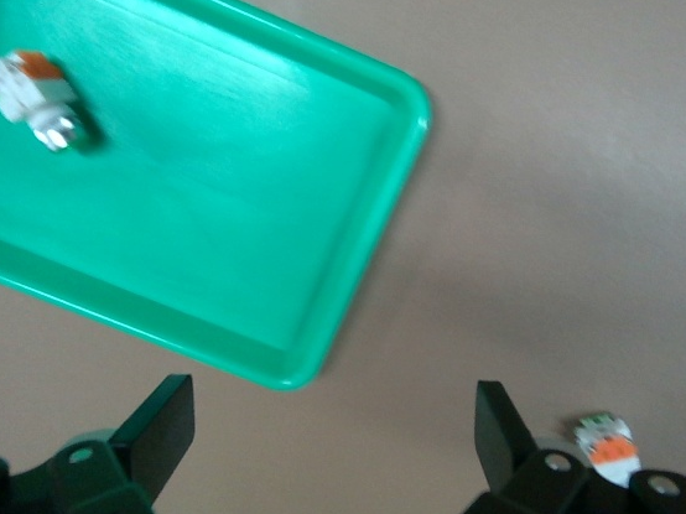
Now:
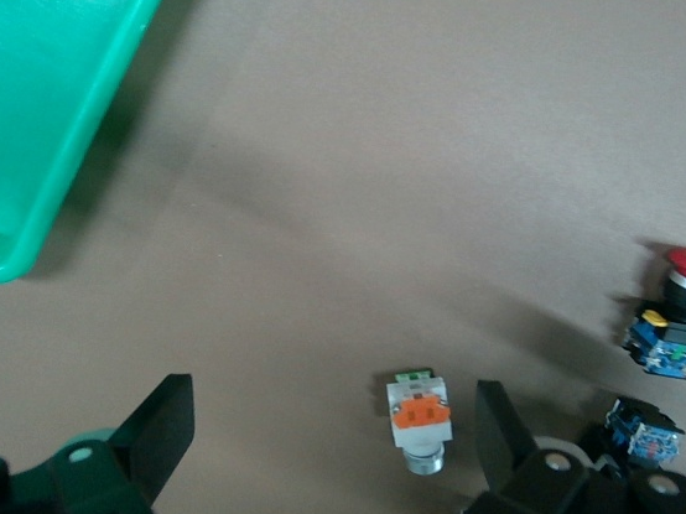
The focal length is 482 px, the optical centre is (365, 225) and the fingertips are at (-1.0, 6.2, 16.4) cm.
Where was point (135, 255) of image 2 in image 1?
[377, 353]
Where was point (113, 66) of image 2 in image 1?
[379, 227]
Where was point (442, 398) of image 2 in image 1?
[628, 438]
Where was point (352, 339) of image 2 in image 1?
[543, 395]
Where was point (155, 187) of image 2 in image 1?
[387, 303]
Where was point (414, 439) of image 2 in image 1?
[608, 471]
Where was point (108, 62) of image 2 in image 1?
[374, 223]
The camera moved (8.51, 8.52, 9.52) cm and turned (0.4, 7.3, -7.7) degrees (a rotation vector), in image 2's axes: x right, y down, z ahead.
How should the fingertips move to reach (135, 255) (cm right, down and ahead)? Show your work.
In image 1: (377, 353)
Lens distortion: small
Without the rotation = (377, 353) rotated by (-0.4, -7.3, 7.7) degrees = (298, 354)
Parallax in x = 298 - 135 = 163 px
Pixels from centre = 298 - 365 = -67 px
Depth = (focal length * move right - pixels from centre * move ahead) / parallax = (482 * 8.51 - (-67) * 9.52) / 163 = (4101.82 - (-637.84)) / 163 = 4739.66 / 163 = 29.1 cm
Right of the camera = (x - centre x) * depth / focal length = (135 - 365) * 29.1 / 482 = -13.9 cm
Down from the camera = (y - centre y) * depth / focal length = (255 - 225) * 29.1 / 482 = 1.8 cm
Offset = (right, down, depth) - fingertips = (-13.9, 1.8, 29.1) - (-1.0, 6.2, 16.4) = (-12.9, -4.4, 12.7) cm
Is that point where the fingertips would close? no
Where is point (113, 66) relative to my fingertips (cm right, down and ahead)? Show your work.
In image 1: (379, 227)
Lens distortion: small
Without the rotation = (379, 227) rotated by (-0.4, -7.3, 7.7) degrees = (317, 228)
Parallax in x = 317 - 113 = 204 px
Pixels from centre = 317 - 365 = -48 px
Depth = (focal length * move right - pixels from centre * move ahead) / parallax = (482 * 8.51 - (-48) * 9.52) / 204 = (4101.82 - (-456.96)) / 204 = 4558.78 / 204 = 22.3 cm
Right of the camera ~ -11.8 cm
Down from the camera ~ -7.5 cm
Offset = (right, down, depth) - fingertips = (-11.8, -7.5, 22.3) - (-1.0, 6.2, 16.4) = (-10.8, -13.7, 5.9) cm
Is that point where the fingertips would close? no
